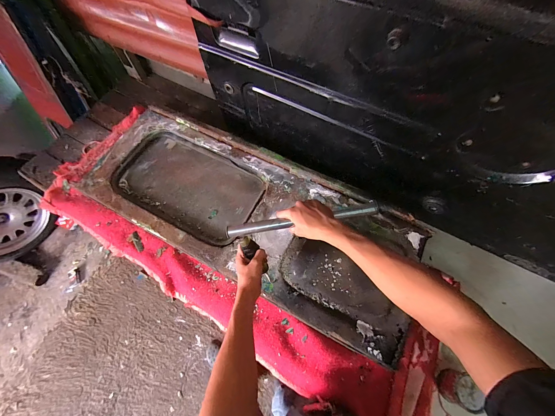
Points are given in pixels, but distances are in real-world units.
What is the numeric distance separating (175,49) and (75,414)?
62.00 inches

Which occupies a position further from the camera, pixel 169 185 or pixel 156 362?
pixel 156 362

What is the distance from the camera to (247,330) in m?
0.445

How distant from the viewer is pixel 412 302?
14.26 inches

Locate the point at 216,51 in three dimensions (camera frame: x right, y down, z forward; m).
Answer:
(-0.154, -0.395, 0.624)

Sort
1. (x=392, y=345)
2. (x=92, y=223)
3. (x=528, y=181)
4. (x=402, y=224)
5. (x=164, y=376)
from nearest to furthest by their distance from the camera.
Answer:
1. (x=528, y=181)
2. (x=392, y=345)
3. (x=402, y=224)
4. (x=92, y=223)
5. (x=164, y=376)

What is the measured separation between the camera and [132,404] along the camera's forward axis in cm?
111.8

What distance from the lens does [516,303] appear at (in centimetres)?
68.5

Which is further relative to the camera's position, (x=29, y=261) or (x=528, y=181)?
(x=29, y=261)

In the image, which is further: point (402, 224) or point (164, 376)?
point (164, 376)

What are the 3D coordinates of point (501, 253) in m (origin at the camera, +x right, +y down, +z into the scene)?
(0.634, 0.128, 0.701)

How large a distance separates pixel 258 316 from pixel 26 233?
1.630 meters

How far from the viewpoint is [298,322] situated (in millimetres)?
640

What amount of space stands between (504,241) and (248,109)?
80.4cm

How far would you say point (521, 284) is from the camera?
2.289ft

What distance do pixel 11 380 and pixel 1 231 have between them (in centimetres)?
74.8

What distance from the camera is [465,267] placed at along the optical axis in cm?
71.9

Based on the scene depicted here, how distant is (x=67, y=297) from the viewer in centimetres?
140.1

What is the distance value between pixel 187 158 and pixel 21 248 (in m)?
1.430

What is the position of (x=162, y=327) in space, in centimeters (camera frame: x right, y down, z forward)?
(-58.0, 60.5, 124.9)

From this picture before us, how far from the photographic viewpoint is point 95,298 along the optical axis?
131.0 cm

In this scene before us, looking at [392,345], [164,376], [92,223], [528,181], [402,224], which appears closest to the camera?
[528,181]

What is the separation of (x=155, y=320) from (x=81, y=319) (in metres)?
0.375
